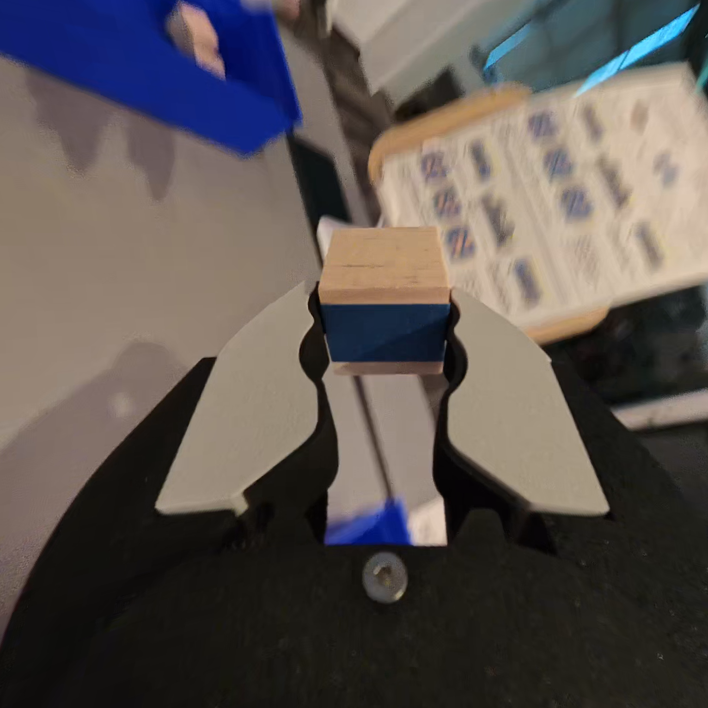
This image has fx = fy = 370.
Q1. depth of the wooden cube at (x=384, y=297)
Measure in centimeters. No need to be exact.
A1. 11 centimeters.

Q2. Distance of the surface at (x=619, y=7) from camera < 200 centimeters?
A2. no

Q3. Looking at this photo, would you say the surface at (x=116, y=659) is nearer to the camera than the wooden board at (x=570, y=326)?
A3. yes

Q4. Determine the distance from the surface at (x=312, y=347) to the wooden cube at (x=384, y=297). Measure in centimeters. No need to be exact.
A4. I get 3 centimeters.

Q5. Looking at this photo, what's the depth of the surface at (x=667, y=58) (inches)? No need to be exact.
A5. I'd say 156 inches.

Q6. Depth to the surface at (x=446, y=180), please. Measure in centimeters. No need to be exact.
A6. The surface at (x=446, y=180) sits about 46 centimeters away.

